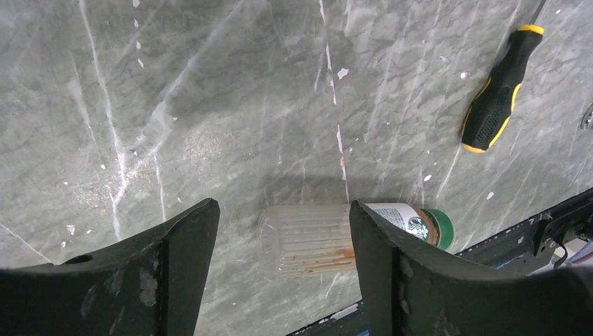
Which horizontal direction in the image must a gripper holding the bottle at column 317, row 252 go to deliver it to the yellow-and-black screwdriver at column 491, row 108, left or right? Right
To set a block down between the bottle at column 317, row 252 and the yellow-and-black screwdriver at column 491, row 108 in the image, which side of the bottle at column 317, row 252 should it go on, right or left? Right
